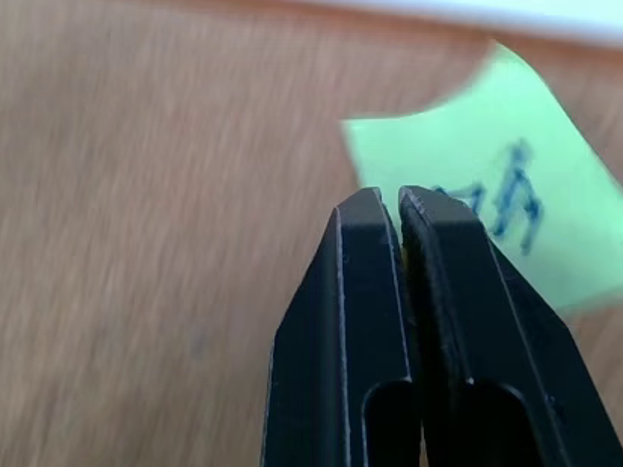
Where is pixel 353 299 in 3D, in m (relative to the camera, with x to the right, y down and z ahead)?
(0.005, 0.007, 0.068)

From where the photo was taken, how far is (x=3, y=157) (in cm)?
17.8

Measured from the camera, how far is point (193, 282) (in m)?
0.14

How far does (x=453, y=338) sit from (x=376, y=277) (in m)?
0.01

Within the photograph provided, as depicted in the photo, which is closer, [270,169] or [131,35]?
[270,169]

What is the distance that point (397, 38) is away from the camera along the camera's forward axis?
0.648ft

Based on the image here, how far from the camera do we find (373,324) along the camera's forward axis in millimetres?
65

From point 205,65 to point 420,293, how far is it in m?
0.15

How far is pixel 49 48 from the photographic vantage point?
0.735ft

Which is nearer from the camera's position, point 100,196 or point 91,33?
point 100,196

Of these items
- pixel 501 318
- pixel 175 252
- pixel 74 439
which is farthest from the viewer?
pixel 175 252

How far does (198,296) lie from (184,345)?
13 millimetres

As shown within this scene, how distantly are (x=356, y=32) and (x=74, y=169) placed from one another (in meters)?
0.10

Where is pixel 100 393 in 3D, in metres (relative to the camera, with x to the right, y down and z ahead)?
(-0.041, 0.031, 0.119)

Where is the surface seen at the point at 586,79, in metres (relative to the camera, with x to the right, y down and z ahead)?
(0.079, -0.045, 0.166)

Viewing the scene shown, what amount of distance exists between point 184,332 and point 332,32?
126mm

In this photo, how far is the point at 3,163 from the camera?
175mm

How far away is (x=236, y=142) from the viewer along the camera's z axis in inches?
6.66

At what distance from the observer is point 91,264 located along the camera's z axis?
0.14 m

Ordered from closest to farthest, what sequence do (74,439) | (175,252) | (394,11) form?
1. (74,439)
2. (175,252)
3. (394,11)

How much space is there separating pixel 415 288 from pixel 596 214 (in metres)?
0.07

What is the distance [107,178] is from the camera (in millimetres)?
165

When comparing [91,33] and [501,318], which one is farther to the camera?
[91,33]
